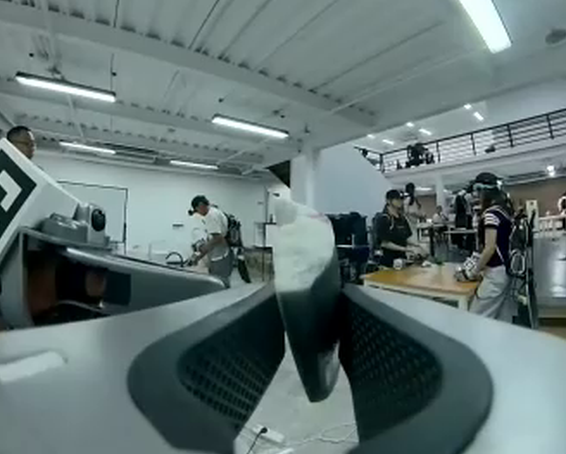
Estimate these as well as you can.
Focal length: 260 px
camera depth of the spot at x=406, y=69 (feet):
8
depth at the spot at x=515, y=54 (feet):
6
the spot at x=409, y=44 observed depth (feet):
6
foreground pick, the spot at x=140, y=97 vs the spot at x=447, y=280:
spot at x=447, y=280
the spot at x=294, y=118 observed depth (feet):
13
